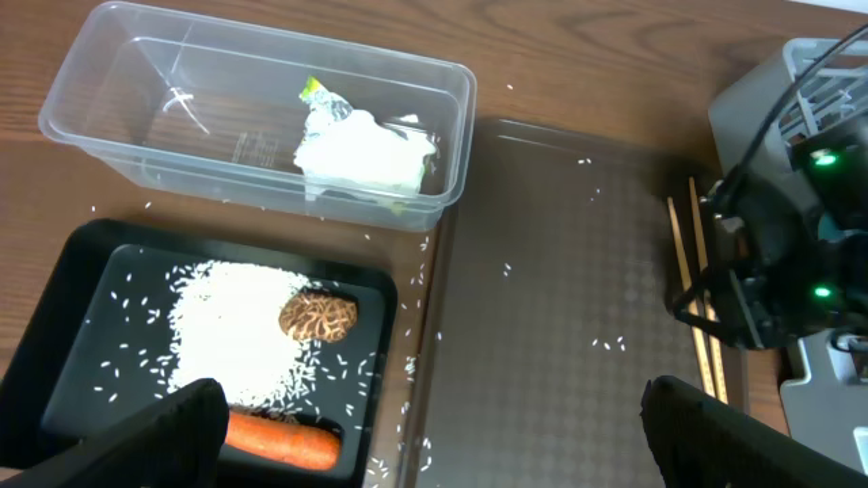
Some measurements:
Taken left-right from the claw, the black tray at (56, 412) is located 30 centimeters to the left.
To aim the arm at the carrot at (303, 446), jog it 10 centimeters to the left and 21 centimeters down.
To be in line with the wooden chopstick at (715, 368), the fingertips should slide 26 centimeters to the right.
Looking through the camera, the carrot at (303, 446) is about 33 centimeters away.
Only counting the approach direction, the wooden chopstick at (715, 368) is forward of the fingertip plane by 24 centimeters.
